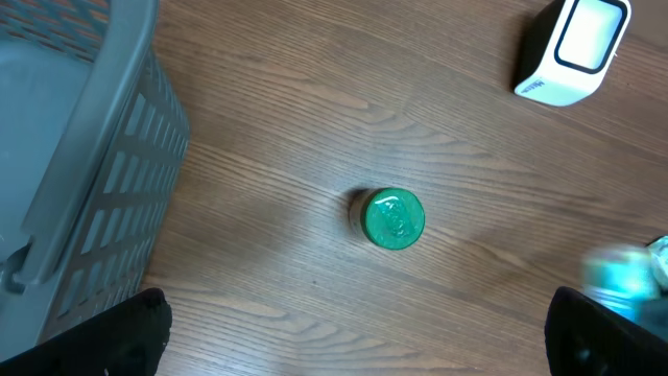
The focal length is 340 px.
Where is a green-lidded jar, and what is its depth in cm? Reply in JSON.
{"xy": [386, 209], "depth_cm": 35.0}
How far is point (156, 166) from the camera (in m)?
0.28
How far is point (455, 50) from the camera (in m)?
0.46
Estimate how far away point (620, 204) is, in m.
0.50
